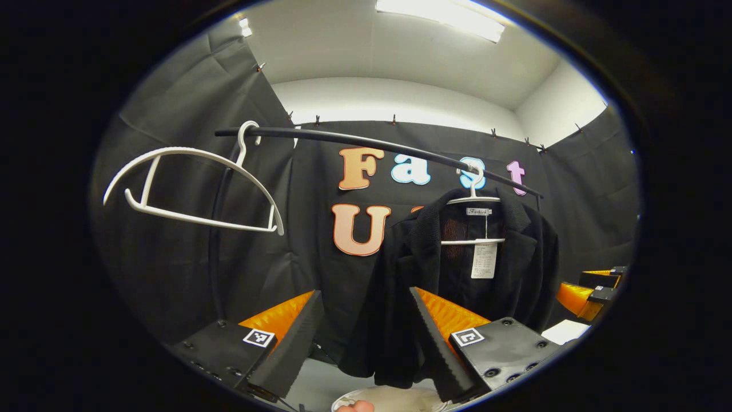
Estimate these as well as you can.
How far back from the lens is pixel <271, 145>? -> 917 millimeters.
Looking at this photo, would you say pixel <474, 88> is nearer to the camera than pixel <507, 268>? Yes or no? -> No.
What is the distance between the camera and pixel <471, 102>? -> 1631 millimeters.
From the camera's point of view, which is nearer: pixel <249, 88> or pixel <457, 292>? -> Pixel <457, 292>.
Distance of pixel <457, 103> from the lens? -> 1620 millimeters.
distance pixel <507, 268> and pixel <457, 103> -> 2203 millimeters.
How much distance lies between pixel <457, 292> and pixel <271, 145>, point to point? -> 1138 millimeters.
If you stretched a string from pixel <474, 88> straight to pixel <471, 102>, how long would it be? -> 322 millimeters.
